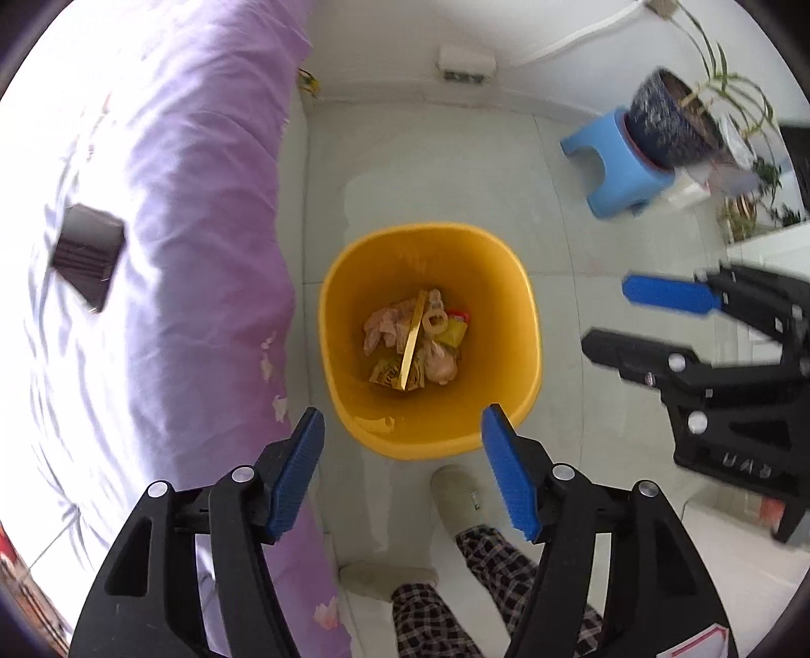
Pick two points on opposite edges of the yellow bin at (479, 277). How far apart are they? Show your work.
Actual span ≈ 22.5 cm
Edges: (412, 224), (448, 455)
Span in pixels = sqrt((448 - 412)^2 + (455 - 224)^2) = 234 px
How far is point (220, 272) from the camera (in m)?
0.205
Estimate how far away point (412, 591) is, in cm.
53.1
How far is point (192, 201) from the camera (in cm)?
17.7
